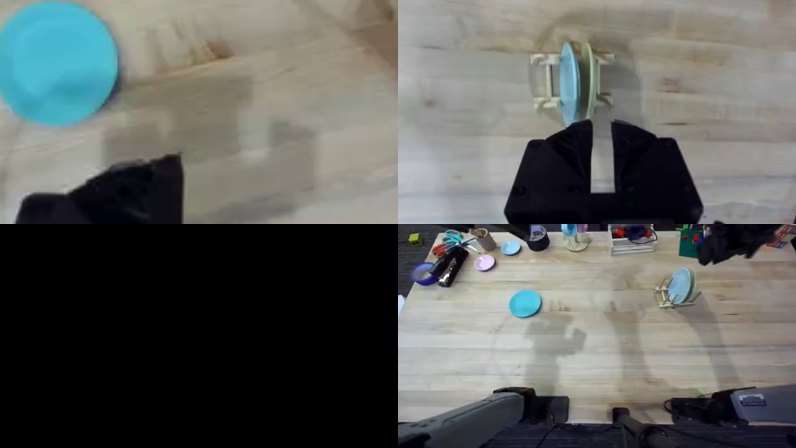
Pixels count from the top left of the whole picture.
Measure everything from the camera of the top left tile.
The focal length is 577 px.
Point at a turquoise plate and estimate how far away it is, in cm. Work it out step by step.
Location: (54, 62)
Edge pixels: (55, 0), (55, 124)
Size in pixels = 124 - 0 = 124 px
Physical size ≈ 11.5 cm
Depth = focal length · physical size / size in pixels = 577 · 11.5 / 124 = 53.5 cm
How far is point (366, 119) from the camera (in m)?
0.563
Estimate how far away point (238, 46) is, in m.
0.555
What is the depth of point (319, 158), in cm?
56.0
